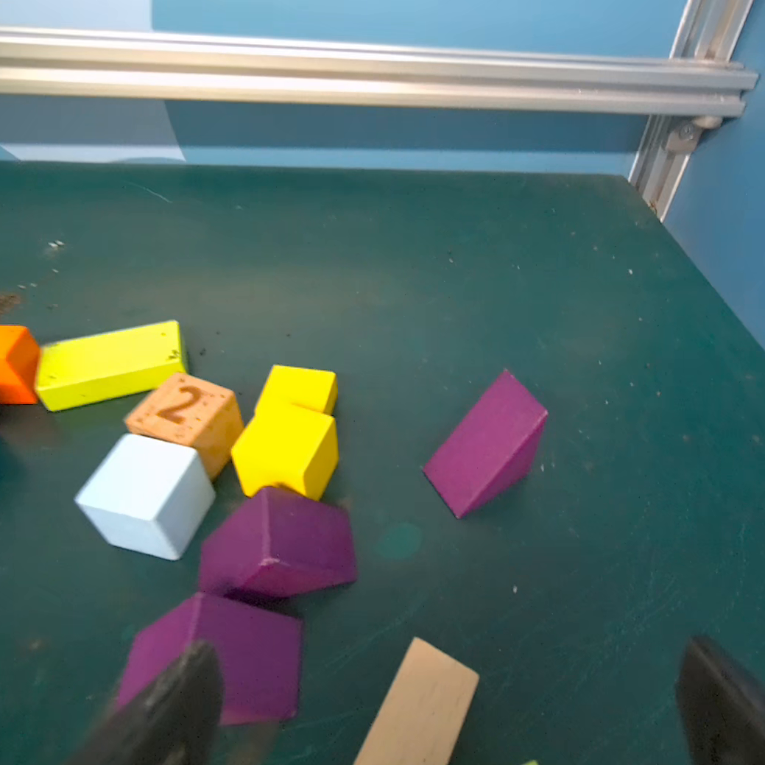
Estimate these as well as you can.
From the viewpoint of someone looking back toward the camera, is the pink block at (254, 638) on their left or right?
right
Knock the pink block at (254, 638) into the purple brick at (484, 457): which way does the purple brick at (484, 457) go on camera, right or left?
right
